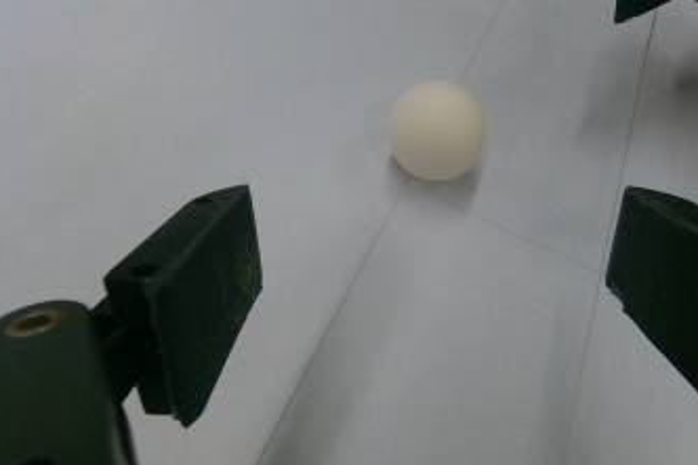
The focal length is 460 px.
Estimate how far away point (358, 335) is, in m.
0.162
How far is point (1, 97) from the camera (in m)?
0.180
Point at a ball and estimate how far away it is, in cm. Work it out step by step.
Pixel: (438, 120)
Endpoints: (437, 83), (437, 179)
Span in the image = 179 − 83 = 96 px
Actual span ≈ 3.7 cm
Depth = focal length × actual span ÷ span in the image = 460 × 3.7 ÷ 96 = 17.7 cm
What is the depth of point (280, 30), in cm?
23.0
